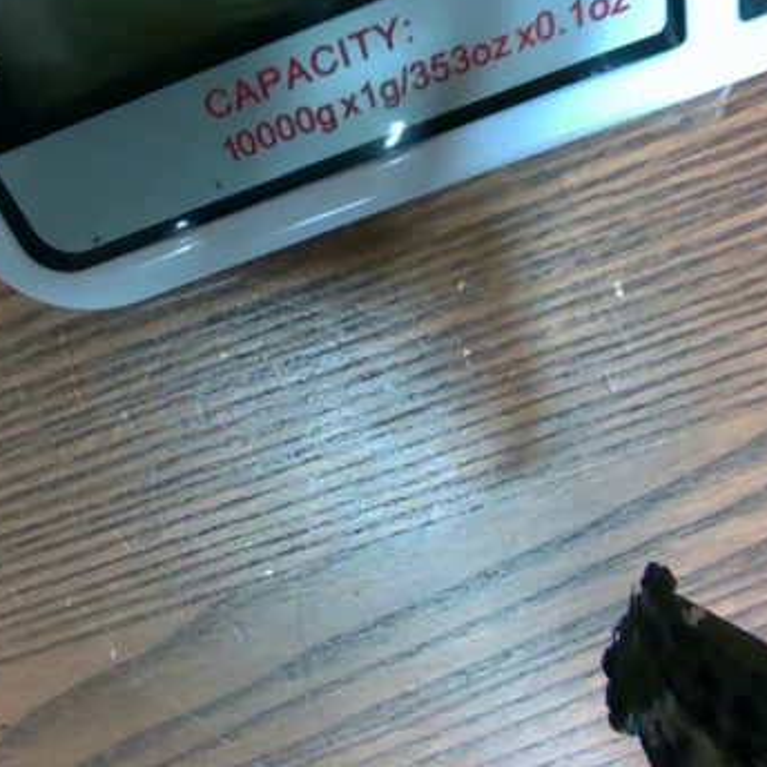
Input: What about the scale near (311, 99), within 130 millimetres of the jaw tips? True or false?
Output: true
